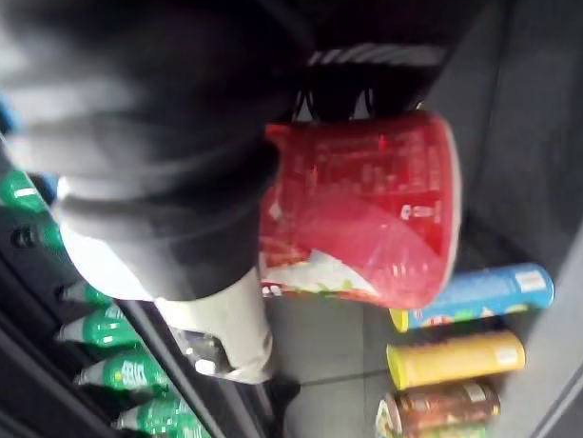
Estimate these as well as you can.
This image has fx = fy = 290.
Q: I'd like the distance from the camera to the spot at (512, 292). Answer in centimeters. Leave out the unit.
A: 37.8
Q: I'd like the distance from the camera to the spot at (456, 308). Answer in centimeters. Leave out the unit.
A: 37.0
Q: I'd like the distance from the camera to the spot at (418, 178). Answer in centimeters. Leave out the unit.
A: 7.8
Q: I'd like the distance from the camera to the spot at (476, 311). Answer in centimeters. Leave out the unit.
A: 37.4
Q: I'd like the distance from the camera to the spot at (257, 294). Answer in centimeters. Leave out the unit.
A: 7.8
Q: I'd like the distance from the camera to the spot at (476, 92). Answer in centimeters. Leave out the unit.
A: 43.6
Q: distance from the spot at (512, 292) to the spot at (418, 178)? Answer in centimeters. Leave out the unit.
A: 40.4
